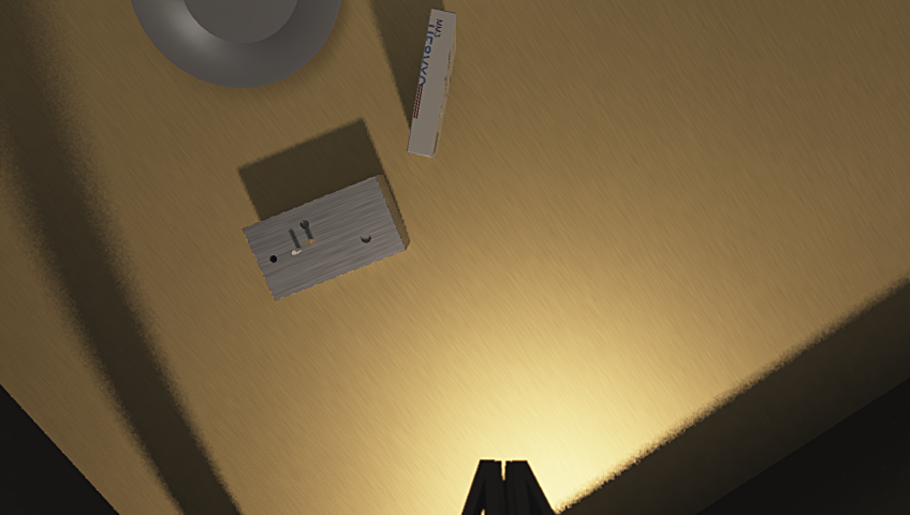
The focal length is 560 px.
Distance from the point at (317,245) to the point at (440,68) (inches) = 8
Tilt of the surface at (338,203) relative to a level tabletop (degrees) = 0
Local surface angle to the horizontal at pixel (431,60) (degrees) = 0
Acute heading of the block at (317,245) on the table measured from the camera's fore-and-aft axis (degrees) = 69
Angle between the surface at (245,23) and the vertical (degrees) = 90
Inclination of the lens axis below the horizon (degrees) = 81
